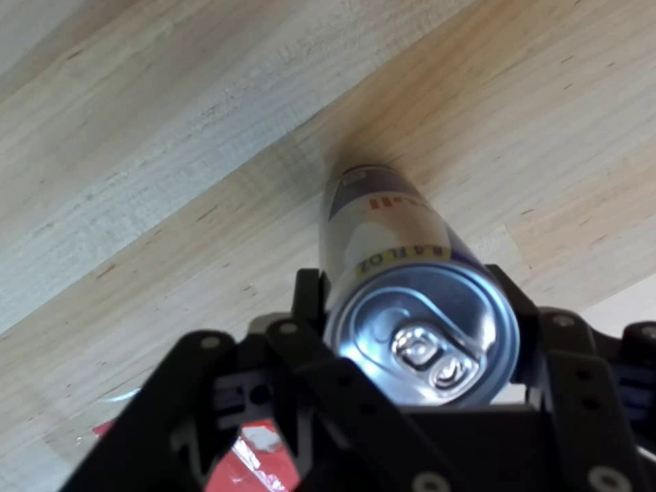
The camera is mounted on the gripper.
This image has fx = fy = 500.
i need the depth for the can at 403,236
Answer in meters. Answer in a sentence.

Seen from the camera, the can at 403,236 lies at a depth of 0.144 meters.

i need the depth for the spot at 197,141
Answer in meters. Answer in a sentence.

Seen from the camera, the spot at 197,141 lies at a depth of 0.232 meters.

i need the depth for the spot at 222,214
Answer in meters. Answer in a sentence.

Seen from the camera, the spot at 222,214 lies at a depth of 0.244 meters.

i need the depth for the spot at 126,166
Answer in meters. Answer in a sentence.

Seen from the camera, the spot at 126,166 lies at a depth of 0.233 meters.

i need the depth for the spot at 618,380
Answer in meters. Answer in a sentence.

Seen from the camera, the spot at 618,380 lies at a depth of 0.119 meters.

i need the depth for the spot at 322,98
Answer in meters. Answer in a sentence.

Seen from the camera, the spot at 322,98 lies at a depth of 0.229 meters.

